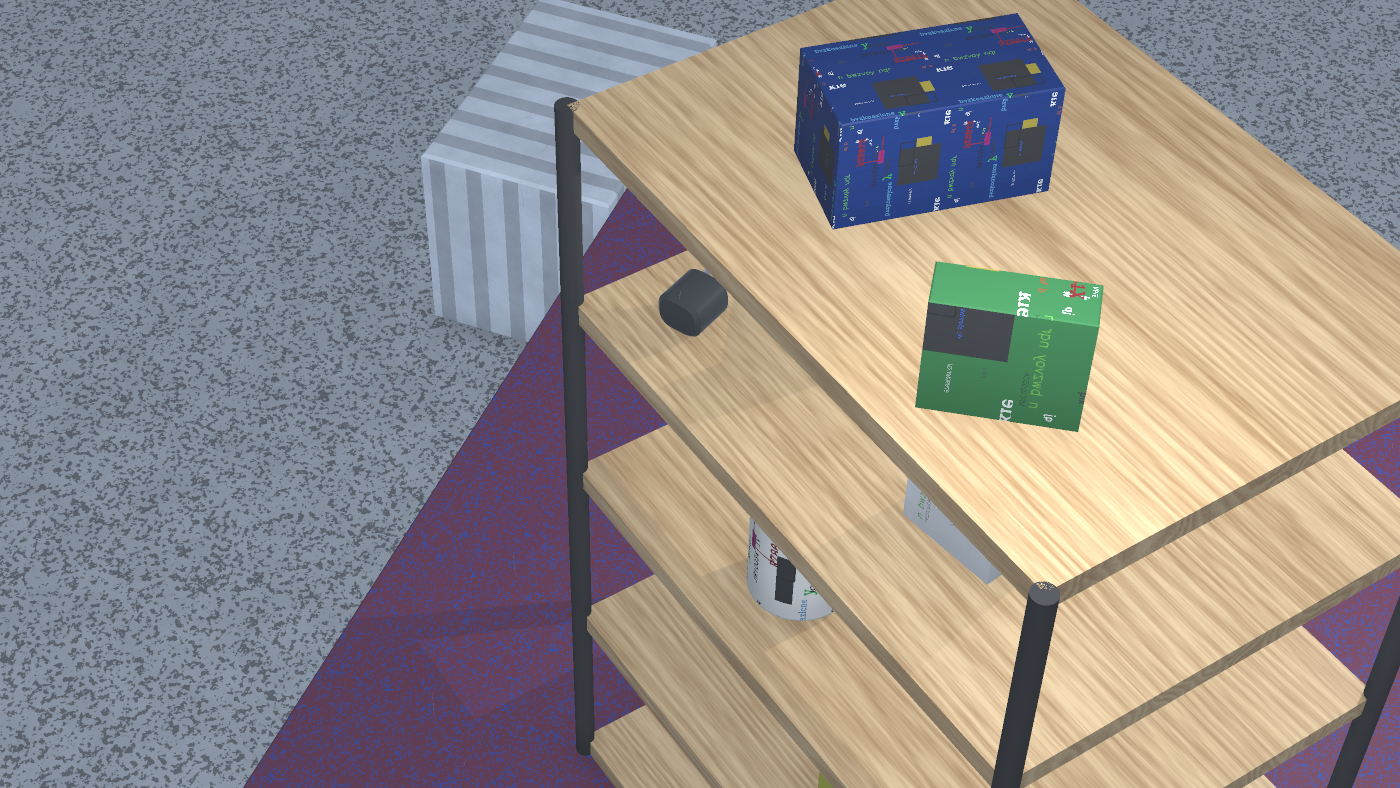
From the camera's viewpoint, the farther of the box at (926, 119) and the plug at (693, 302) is the plug.
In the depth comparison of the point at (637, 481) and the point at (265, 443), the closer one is the point at (637, 481).
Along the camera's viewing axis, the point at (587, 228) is 2.8 m out.
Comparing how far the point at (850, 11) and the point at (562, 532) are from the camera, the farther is the point at (562, 532).
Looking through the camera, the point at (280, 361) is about 3.0 m away.
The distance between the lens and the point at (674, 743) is 1.7 m.
